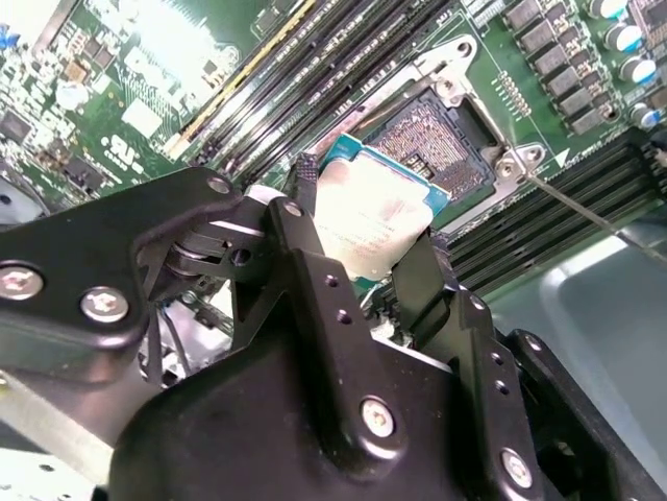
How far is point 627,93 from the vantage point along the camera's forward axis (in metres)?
0.162

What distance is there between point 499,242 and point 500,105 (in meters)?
0.066

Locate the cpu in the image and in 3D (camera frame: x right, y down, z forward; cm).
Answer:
(375,223), at (1.5, -0.9, 14.6)

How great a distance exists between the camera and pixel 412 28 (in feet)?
0.489

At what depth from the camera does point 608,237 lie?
0.657 feet

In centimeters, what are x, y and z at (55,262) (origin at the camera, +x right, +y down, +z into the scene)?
(-4.3, 0.2, 6.3)

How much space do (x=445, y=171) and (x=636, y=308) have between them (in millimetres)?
99

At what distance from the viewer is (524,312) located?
0.208 m

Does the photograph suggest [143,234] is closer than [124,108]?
Yes

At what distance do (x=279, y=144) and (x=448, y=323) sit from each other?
0.105 m

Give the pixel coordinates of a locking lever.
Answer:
[583, 211]

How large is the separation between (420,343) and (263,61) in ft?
0.387

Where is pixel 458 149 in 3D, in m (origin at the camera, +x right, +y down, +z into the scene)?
(0.053, -0.042, 0.175)

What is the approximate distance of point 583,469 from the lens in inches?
3.32

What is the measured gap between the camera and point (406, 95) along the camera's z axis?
0.164 m

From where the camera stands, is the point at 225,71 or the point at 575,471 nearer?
the point at 575,471

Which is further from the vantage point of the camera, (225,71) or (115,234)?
(225,71)

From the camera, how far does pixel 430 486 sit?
6.4cm

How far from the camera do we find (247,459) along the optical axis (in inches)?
2.15
